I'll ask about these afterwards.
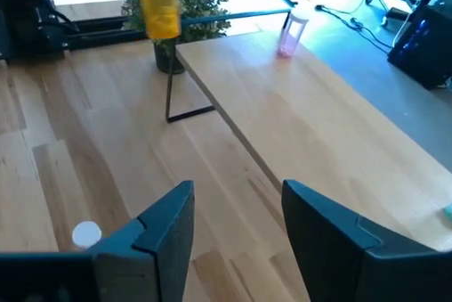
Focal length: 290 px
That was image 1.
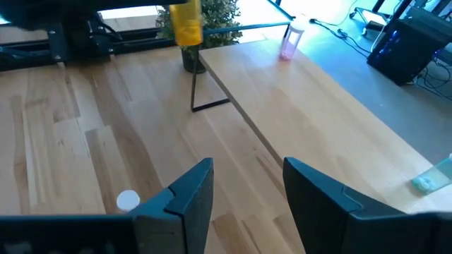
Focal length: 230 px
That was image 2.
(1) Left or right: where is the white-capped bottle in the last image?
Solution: Left
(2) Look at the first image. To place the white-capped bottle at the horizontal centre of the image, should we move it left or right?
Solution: Right
